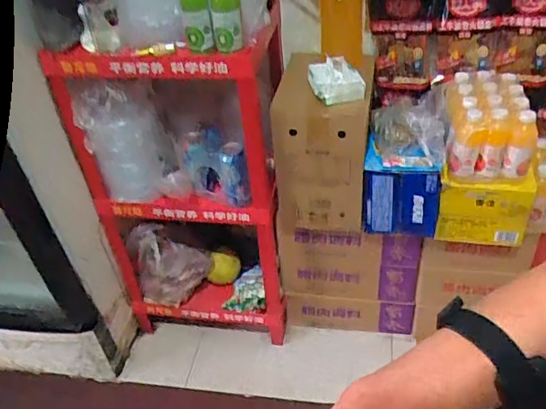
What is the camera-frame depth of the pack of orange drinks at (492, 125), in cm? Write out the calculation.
Opposite edges: (489, 70), (489, 179)
Real size parallel to the image plane ≈ 24.3 cm
Size in pixels = 179 − 70 = 109 px
Focal length ≈ 530 px
Depth = focal length × real size / size in pixels = 530 × 24.3 / 109 = 118.2 cm
